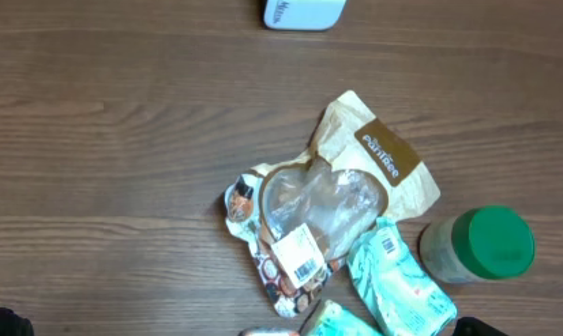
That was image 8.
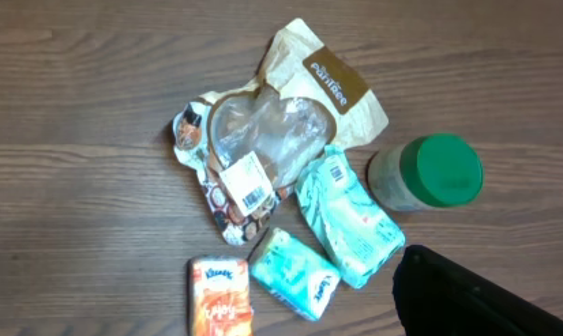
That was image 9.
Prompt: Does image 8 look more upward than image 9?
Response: yes

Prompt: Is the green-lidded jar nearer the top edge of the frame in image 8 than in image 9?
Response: no

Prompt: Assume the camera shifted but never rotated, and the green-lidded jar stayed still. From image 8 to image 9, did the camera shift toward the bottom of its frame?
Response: yes

